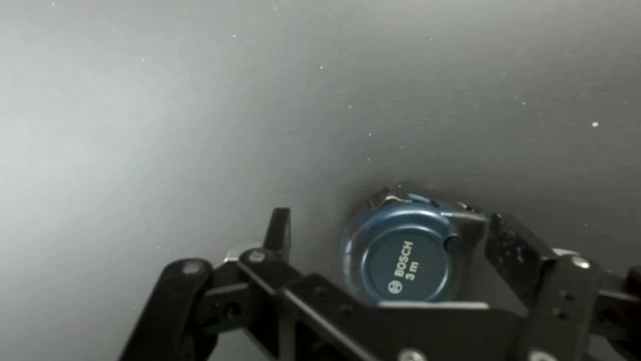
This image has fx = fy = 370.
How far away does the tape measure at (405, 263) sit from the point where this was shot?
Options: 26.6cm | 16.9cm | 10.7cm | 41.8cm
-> 16.9cm
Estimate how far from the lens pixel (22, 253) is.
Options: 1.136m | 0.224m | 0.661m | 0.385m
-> 0.224m
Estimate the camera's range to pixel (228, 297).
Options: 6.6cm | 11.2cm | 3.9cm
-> 11.2cm
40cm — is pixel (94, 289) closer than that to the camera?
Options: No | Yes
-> Yes
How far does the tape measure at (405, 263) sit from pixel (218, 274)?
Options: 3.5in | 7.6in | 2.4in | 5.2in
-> 3.5in
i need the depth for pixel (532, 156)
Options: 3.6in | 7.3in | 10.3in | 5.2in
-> 7.3in
